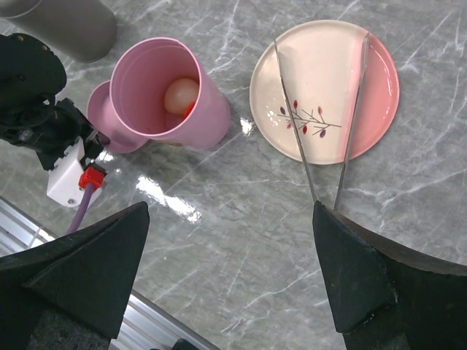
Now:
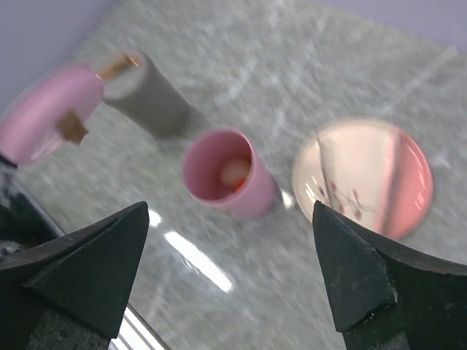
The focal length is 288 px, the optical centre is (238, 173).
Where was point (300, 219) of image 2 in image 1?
[260, 144]
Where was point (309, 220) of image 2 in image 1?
[271, 144]
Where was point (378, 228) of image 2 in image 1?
[342, 146]
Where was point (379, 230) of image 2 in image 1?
[344, 147]
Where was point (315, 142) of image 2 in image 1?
[272, 52]
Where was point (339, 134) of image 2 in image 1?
[299, 40]
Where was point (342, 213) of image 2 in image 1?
[305, 132]
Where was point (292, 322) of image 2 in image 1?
[259, 249]
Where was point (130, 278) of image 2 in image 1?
on the gripper
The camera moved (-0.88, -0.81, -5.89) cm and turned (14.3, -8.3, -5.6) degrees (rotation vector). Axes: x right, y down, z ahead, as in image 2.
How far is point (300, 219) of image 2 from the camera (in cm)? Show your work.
Match in image 1: (260, 144)
Lens distortion: small
Without the rotation = (260, 144) rotated by (-14.3, 8.3, 5.6) degrees = (302, 221)
Disparity in x = 302 - 300 = 2 px, too small to triangulate
Estimated depth ~ 48.3 cm
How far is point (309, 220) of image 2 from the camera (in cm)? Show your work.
Match in image 1: (271, 144)
Lens distortion: small
Without the rotation = (271, 144) rotated by (-14.3, 8.3, 5.6) degrees = (314, 222)
Disparity in x = 314 - 309 = 5 px, too small to triangulate
Estimated depth ~ 47.7 cm
